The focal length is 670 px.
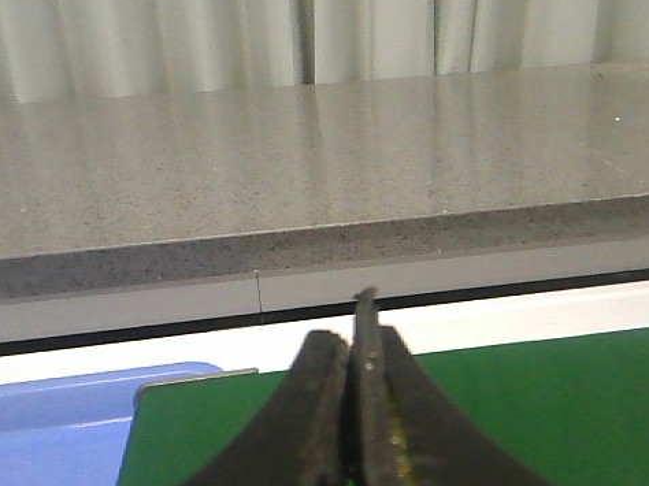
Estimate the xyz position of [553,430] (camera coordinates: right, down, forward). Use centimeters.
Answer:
(13.0, 10.6, 38.1)

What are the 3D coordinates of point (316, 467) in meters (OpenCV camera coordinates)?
(-0.001, 0.024, 0.072)

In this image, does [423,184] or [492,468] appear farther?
[423,184]

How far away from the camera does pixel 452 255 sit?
0.630 meters

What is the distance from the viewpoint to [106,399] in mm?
511

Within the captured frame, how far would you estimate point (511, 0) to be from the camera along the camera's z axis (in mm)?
1156

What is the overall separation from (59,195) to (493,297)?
0.458 metres

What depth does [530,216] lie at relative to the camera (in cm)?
62.1

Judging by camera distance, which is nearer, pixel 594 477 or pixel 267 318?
pixel 594 477

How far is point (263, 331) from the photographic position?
2.042 feet

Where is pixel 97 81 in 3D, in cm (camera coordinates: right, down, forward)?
(-38.1, -27.2, 114.1)

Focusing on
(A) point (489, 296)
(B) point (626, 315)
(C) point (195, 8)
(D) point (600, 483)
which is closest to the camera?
(D) point (600, 483)

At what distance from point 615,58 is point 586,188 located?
0.703 m

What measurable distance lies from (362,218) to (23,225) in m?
0.316

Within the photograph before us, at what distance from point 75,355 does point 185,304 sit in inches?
4.00

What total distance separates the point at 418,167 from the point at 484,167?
0.071 metres

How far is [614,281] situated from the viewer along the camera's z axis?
0.672 metres

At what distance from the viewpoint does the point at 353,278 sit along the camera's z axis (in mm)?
630

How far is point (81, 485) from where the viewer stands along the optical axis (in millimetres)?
460

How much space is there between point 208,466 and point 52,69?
3.862ft

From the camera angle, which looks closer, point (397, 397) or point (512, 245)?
point (397, 397)

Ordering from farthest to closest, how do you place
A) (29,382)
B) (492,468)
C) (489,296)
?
(489,296) > (29,382) > (492,468)

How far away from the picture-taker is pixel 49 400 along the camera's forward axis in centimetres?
50.7
